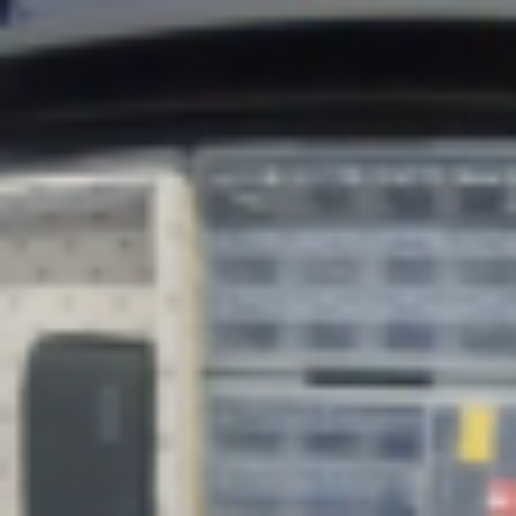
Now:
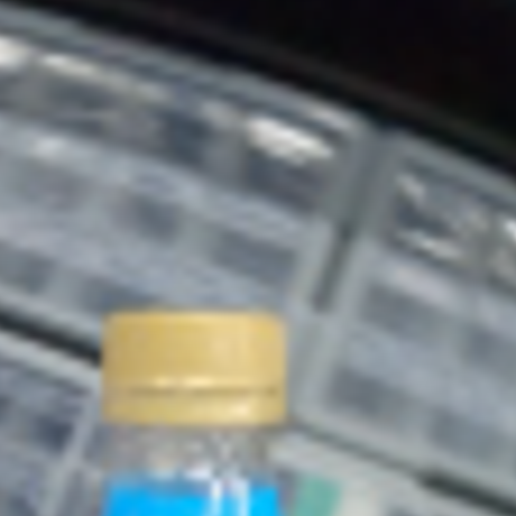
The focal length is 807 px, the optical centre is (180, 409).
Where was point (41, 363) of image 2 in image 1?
[373, 400]
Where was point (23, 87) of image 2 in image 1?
[282, 202]
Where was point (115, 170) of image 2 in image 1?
[376, 242]
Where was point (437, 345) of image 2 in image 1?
out of view
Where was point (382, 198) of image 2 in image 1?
out of view
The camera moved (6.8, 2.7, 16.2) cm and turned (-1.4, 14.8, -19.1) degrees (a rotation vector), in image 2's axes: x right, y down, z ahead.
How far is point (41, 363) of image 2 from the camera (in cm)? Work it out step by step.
In image 1: (373, 400)
Lens distortion: small
With the camera's turn undone = (373, 400) rotated by (1.4, -14.8, 19.1) degrees = (161, 409)
Disparity in x = 161 - 41 = 120 px
Pixels from centre = 161 - 180 = -19 px
Depth = (focal length * move right - pixels from centre * move ahead) / disparity = (807 * 6.8 - (-19) * 16.2) / 120 = (5487.6 - (-307.8)) / 120 = 5795.4 / 120 = 48.3 cm
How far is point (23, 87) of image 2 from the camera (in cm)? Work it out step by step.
In image 1: (282, 202)
Lens distortion: too large to triangulate
Depth ~ 45.4 cm
